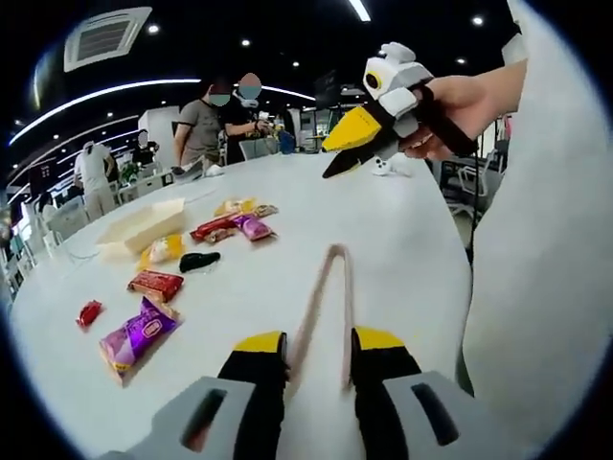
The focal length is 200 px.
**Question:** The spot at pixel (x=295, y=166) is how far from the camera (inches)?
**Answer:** 32.1 inches.

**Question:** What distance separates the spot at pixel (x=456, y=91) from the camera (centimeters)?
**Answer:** 13.4 centimeters.

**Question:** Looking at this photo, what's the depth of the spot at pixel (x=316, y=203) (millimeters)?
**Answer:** 356 millimeters.

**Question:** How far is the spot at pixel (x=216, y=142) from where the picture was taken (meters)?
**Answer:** 1.236 meters.

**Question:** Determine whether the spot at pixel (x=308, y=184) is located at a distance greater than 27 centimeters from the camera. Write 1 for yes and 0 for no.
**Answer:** 1

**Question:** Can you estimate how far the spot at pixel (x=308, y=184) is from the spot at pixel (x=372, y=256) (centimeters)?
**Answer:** 33.3 centimeters.

